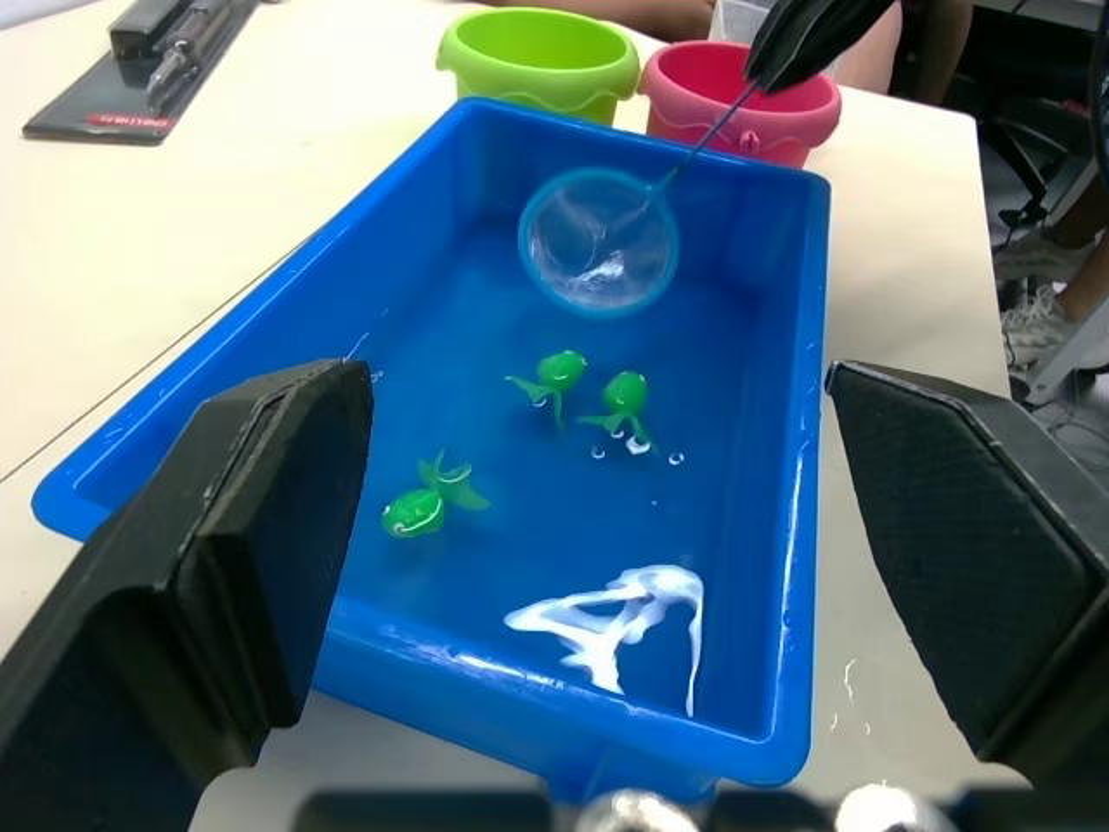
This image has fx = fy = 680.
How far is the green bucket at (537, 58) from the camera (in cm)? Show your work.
Actual size ≈ 11.1 cm
Opposite edges: (442, 40), (638, 78)
Size in the image = √((638 - 442)² + (78 - 40)²) = 200 px
Distance = focal length · actual size / size in the image = 680 · 11.1 / 200 = 37.7 cm
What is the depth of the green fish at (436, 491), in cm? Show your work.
Actual size ≈ 3.6 cm
Opposite edges: (382, 516), (469, 477)
Size in the image = √((469 - 382)² + (516 - 477)²) = 95 px
Distance = focal length · actual size / size in the image = 680 · 3.6 / 95 = 25.8 cm
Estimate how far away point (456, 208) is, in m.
0.352
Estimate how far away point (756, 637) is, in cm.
17.7
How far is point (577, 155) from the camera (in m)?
0.339
